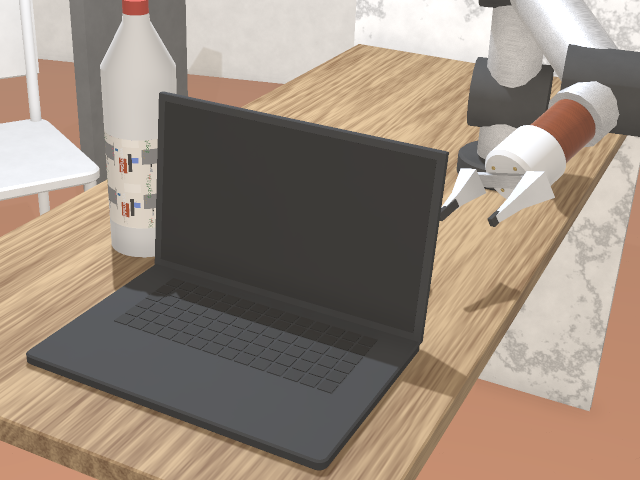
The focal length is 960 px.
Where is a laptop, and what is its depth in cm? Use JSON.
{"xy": [268, 281], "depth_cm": 109.2}
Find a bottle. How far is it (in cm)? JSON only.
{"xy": [134, 126], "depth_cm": 112.2}
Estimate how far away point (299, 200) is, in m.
1.042
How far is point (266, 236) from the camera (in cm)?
107.5
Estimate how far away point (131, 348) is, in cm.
99.4
